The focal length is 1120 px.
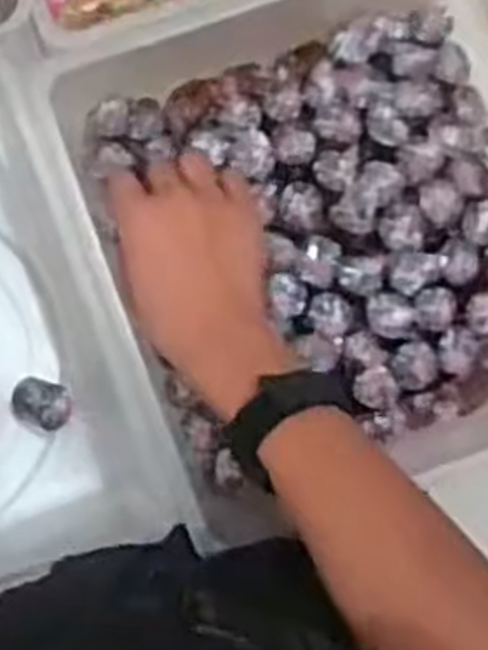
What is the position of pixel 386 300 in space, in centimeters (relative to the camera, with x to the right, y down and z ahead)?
(8.5, -1.5, 68.3)

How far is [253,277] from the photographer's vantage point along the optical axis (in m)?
0.581

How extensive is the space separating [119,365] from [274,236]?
0.432 ft

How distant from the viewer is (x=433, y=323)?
2.239 feet

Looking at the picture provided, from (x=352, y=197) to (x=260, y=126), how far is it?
71 millimetres

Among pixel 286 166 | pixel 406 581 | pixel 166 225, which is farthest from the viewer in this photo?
pixel 286 166

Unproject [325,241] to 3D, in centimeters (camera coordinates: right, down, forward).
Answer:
(4.9, -5.1, 68.0)

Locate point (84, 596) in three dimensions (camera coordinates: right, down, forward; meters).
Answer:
(-0.070, 0.120, 0.495)

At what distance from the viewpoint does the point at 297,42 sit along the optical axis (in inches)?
28.14

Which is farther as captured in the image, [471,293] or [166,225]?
[471,293]

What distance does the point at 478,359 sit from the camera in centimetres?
69.7

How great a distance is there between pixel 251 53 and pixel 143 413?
0.799 ft

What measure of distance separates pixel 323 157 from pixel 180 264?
0.487ft

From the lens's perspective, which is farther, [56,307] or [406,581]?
[56,307]

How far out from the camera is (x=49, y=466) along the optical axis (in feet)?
2.358

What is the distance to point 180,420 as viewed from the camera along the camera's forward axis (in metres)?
0.688

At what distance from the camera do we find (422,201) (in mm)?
679

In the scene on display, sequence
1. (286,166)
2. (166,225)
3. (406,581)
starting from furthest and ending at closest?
(286,166)
(166,225)
(406,581)

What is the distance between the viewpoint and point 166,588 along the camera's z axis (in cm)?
50.4

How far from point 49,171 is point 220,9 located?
0.130 m

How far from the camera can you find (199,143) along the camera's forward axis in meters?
0.686

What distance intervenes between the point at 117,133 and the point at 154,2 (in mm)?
91
